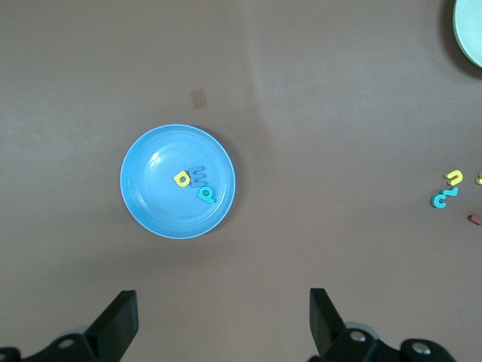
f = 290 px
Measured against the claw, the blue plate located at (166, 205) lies left.
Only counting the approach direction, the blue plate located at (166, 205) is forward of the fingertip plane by 14.2 in.
